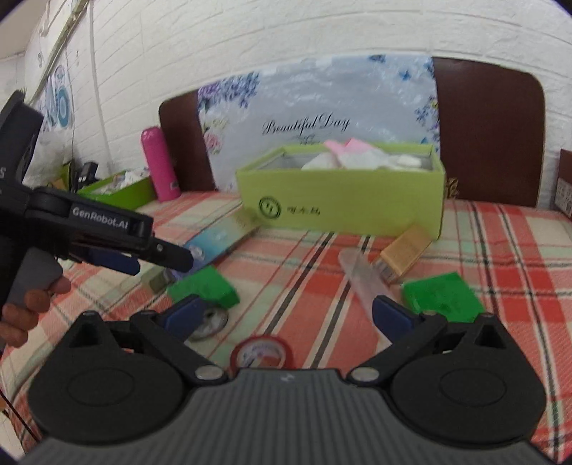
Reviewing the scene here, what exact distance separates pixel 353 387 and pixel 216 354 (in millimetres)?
184

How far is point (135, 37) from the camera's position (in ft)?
1.735

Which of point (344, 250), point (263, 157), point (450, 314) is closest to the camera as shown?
point (450, 314)

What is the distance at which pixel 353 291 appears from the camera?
25.2 cm

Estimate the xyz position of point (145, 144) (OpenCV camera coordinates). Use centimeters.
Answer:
(-35.1, -21.9, 56.6)

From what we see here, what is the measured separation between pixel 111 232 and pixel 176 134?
57.8 centimetres

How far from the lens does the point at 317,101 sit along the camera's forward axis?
43.0 centimetres

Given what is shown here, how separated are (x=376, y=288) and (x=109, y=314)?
306 mm

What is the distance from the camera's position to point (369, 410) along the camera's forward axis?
0.143ft

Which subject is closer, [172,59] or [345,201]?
[345,201]

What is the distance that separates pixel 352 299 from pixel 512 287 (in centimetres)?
18.0

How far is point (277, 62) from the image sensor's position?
44.3 cm

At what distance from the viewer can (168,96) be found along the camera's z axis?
0.587 m

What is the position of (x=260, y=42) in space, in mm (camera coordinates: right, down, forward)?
(-54, -384, 433)

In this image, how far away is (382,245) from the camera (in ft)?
1.014

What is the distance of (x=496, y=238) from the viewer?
10.66 inches

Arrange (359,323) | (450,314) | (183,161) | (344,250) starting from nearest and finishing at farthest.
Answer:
(450,314) < (359,323) < (344,250) < (183,161)

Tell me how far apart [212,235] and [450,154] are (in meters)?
0.398

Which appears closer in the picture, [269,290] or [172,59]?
[269,290]

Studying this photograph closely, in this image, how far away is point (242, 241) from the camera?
1.195ft

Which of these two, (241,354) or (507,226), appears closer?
(241,354)

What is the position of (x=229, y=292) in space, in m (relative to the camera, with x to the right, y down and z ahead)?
(-0.057, 0.058, 0.253)

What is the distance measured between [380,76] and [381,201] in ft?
0.763
